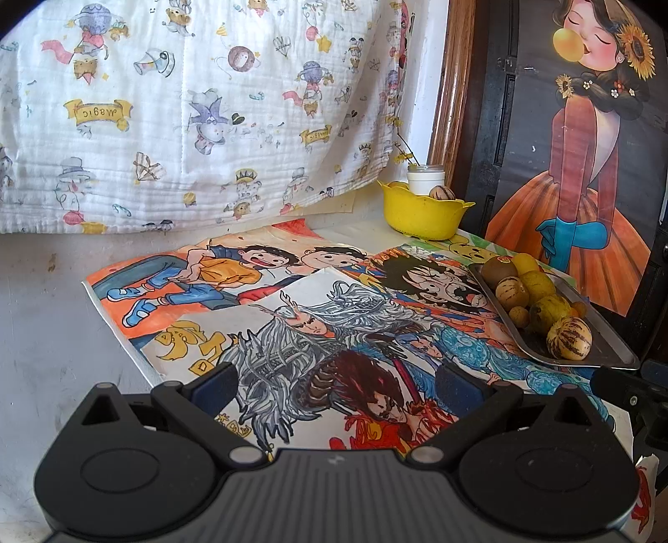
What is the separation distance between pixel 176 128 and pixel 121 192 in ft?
0.28

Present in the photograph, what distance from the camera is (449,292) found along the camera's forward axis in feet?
1.32

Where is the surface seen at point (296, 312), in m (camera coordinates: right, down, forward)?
(-0.037, 0.021, 0.283)

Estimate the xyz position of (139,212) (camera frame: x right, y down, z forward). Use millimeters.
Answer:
(-203, -79, 265)

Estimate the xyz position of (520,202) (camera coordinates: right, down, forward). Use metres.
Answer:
(0.574, -0.272, 0.815)

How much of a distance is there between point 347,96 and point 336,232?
0.25 meters

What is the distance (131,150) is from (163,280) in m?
0.14

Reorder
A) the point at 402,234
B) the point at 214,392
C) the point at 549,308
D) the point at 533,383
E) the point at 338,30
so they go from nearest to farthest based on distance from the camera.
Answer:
1. the point at 214,392
2. the point at 533,383
3. the point at 549,308
4. the point at 338,30
5. the point at 402,234

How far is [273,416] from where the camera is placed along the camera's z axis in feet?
0.50

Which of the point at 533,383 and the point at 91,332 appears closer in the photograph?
the point at 91,332

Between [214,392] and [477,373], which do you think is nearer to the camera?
[214,392]

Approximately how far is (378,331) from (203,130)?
27.6 centimetres

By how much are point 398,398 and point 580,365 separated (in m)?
0.21

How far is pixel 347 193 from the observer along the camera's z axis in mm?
617

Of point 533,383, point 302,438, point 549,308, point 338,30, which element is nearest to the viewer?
point 302,438

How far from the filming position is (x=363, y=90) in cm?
50.5

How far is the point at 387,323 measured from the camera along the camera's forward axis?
0.29m

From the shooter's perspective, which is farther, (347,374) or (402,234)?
(402,234)

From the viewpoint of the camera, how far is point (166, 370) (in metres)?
0.16

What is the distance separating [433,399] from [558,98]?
1.01m

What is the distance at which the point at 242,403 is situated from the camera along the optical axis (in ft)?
0.52

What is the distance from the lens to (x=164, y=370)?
161 mm

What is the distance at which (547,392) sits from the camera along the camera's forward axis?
0.21 meters
